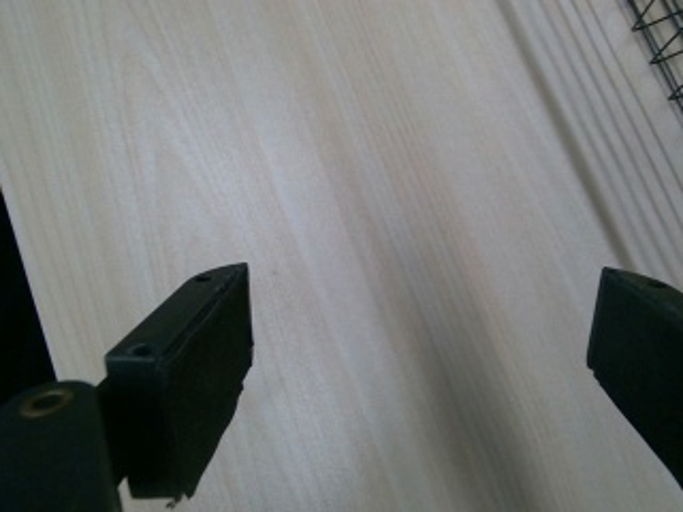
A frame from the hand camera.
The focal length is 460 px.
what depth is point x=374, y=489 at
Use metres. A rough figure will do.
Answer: 0.16 m
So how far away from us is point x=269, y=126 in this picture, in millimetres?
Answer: 177 mm
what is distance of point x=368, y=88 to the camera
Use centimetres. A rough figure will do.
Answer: 17 cm
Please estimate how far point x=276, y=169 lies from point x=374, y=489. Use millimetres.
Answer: 118 mm
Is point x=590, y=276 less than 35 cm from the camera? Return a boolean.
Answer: true
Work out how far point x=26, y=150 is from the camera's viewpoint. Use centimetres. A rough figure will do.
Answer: 20 cm
